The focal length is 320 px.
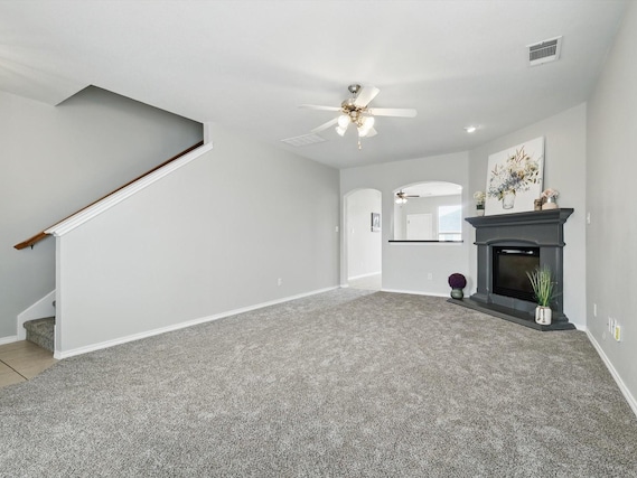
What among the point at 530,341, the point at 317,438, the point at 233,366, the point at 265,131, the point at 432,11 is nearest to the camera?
the point at 317,438

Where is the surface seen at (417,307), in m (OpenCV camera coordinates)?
(1.51, 1.05, 4.93)

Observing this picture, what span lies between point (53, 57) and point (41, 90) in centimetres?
82

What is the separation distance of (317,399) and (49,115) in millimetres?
4179

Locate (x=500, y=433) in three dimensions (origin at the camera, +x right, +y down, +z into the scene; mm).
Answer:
(984, 1050, 1730)

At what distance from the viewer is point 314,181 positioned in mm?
6188

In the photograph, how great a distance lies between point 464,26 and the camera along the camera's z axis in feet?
7.50

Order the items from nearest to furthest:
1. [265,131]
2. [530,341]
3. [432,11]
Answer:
[432,11] < [530,341] < [265,131]

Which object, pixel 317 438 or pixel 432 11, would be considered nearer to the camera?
pixel 317 438

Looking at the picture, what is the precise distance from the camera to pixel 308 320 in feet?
13.6

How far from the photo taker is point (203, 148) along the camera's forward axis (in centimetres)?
415

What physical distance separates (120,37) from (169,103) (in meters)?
1.22

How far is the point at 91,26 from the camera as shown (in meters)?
2.29

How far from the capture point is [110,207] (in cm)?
329

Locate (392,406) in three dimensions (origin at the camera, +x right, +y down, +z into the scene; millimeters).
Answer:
(463, 1053, 2015)

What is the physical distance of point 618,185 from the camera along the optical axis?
2.36m

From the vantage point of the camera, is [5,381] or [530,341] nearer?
[5,381]

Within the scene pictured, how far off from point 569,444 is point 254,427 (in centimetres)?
165

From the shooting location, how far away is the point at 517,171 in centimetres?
446

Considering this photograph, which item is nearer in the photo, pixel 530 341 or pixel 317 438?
pixel 317 438

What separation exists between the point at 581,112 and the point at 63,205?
6096 millimetres

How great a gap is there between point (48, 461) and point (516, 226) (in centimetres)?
511

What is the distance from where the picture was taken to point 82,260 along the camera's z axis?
3.08 meters
